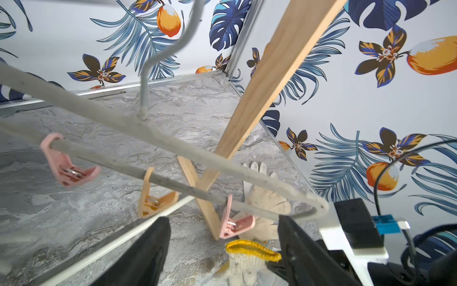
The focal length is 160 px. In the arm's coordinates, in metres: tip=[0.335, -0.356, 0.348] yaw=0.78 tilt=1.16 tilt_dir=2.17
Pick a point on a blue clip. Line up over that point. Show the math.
Blue clip: pixel (388, 227)
Spot straight below the gripper: (167, 254)
Gap right in the image ~ 0.192 m
Gap up in the image ~ 0.012 m
Image right, in the arm's axes = (cos(yaw), sin(yaw)) = (cos(0.78), sin(0.78)) = (0.711, 0.703)
Image up, in the arm's axes = (-sin(yaw), cos(yaw)) = (-0.703, 0.711)
Move = gap right * image right + gap up * image up = 0.192 * (0.711, 0.703) + 0.012 * (-0.703, 0.711) = (0.128, 0.144) m
Goal = tip + move = (0.335, -0.356) + (0.128, 0.144) = (0.463, -0.212) m
Distance to move = sqrt(0.128**2 + 0.144**2) = 0.193 m
Lined up before the move (within 0.02 m)? 0.193 >= 0.02, so no
